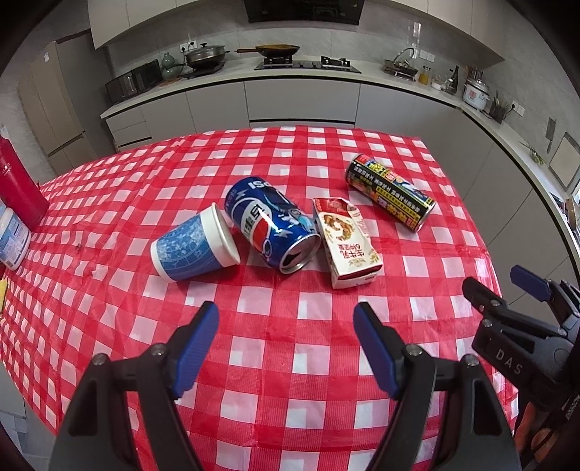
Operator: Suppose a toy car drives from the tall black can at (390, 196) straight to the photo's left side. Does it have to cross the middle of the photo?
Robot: yes
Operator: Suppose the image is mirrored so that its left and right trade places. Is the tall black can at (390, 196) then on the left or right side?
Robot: left
